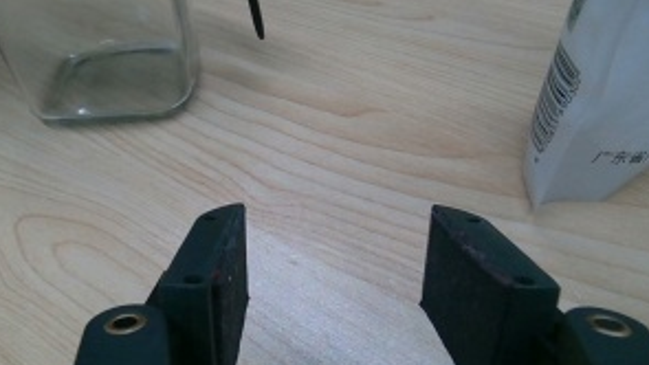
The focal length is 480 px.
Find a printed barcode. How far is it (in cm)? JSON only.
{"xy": [562, 78], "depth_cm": 15.4}
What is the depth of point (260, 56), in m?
0.242
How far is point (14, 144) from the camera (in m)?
0.199
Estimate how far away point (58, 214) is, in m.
0.171
